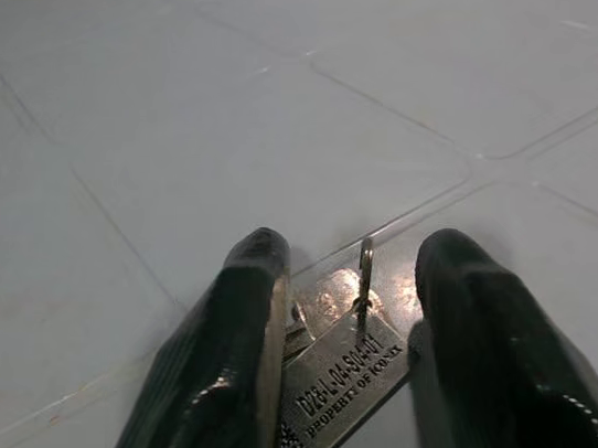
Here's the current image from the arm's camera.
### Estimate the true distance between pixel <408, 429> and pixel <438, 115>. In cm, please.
11.1 centimeters

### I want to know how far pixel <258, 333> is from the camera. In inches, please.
2.7 inches

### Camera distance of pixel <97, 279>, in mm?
122 millimeters

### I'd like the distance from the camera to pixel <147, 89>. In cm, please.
19.4 centimeters

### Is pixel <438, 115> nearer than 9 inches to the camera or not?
Yes

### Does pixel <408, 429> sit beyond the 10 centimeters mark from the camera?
No

